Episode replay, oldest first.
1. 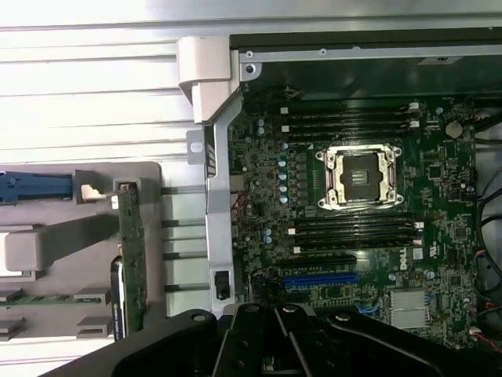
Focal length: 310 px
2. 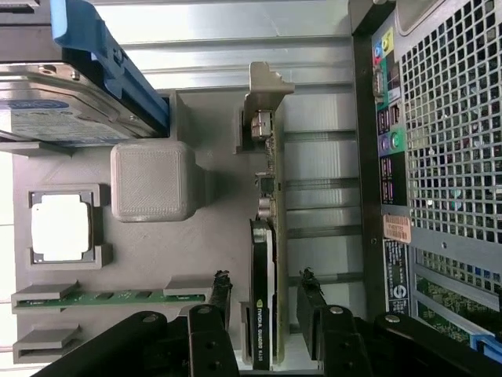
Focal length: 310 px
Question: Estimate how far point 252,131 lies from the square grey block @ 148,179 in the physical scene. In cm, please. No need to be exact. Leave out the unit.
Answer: 10

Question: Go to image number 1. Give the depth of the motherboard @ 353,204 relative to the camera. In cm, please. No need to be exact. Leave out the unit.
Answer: 36

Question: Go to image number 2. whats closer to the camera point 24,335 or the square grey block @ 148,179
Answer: square grey block @ 148,179

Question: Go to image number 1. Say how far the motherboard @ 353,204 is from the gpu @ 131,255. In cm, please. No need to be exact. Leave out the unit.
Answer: 25

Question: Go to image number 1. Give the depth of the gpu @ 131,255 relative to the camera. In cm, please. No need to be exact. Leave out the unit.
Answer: 31

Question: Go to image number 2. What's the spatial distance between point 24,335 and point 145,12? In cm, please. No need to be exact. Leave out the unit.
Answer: 28

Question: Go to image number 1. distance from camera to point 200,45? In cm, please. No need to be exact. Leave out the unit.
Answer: 21

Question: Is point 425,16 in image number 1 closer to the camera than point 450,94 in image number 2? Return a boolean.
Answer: false

